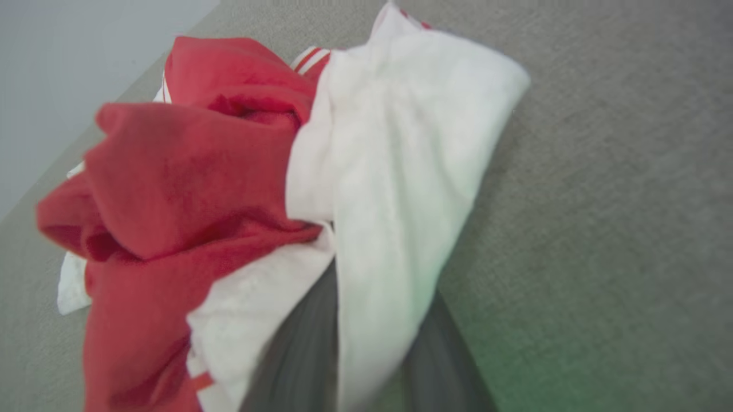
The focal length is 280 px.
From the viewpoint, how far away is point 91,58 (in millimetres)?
418

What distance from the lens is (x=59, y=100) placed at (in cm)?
43.3

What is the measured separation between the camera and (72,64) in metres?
0.41

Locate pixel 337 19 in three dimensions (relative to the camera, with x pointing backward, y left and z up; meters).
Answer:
(-0.177, 0.018, 0.118)

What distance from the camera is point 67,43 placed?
391 millimetres

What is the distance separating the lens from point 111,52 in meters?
0.42

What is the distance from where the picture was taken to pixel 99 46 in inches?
16.20

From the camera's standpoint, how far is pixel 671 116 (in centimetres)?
8.5

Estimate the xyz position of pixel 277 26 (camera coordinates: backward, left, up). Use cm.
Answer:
(-20.3, 6.4, 13.0)

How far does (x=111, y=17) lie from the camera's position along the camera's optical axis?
1.292 feet

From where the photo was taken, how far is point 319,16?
0.19 meters
